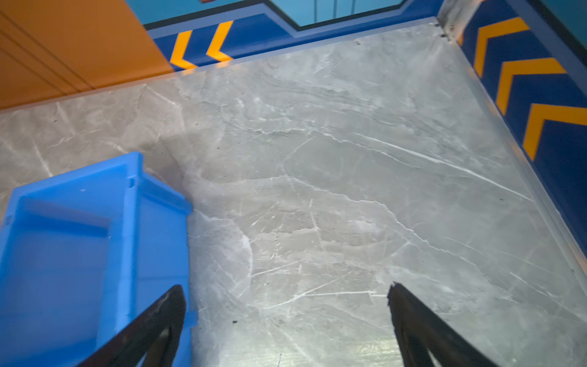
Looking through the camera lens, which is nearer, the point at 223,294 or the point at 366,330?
the point at 366,330

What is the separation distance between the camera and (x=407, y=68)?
359 millimetres

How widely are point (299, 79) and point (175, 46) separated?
267mm

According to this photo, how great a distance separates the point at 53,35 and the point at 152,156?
283mm

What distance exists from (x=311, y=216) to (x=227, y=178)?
14.5 cm

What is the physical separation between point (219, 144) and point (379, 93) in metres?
0.286

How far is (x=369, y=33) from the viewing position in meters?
0.408

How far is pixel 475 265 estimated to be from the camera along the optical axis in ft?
0.803

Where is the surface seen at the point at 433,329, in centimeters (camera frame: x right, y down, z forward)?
(4.8, 4.6, 6.7)

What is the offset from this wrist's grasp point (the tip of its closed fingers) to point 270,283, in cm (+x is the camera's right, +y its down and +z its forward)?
(-2.1, 7.9, 17.3)

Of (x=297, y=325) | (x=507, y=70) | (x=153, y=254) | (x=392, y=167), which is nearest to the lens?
(x=153, y=254)

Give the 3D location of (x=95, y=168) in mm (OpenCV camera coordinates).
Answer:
(-215, -10, 230)

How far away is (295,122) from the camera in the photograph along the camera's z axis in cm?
35.1

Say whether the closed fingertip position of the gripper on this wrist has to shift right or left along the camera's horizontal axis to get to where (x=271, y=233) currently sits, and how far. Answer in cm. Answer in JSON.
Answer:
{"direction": "left", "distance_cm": 2.1}

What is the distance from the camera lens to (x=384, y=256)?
0.856ft

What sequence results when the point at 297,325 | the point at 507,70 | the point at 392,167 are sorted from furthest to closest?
the point at 507,70, the point at 392,167, the point at 297,325

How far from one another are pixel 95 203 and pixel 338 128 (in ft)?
1.197

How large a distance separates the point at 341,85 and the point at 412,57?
0.134m

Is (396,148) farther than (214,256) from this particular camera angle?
Yes

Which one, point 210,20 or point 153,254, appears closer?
point 153,254

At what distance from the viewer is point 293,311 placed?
253 millimetres

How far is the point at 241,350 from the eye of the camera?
0.246m

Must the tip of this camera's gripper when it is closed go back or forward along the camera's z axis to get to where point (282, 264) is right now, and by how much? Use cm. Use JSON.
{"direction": "forward", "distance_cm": 17.9}

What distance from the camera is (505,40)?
33.4 cm

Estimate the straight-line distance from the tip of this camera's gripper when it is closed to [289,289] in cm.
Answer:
18.7

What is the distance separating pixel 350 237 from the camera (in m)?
0.275

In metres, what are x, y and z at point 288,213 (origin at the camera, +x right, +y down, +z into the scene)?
(0.001, 0.049, 0.297)
